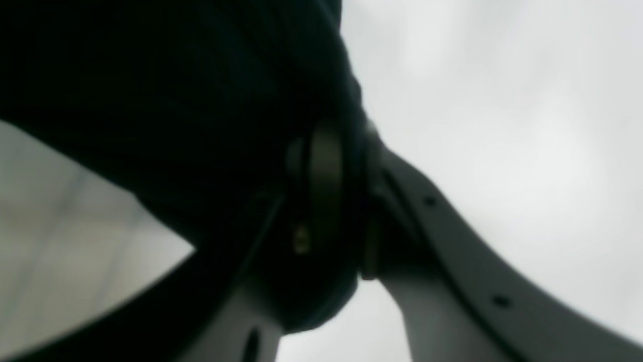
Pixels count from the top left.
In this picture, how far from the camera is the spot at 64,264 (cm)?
about 18 centimeters

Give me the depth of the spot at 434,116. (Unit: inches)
about 6 inches

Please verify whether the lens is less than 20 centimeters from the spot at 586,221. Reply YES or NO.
YES

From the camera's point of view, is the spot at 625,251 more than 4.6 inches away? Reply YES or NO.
YES

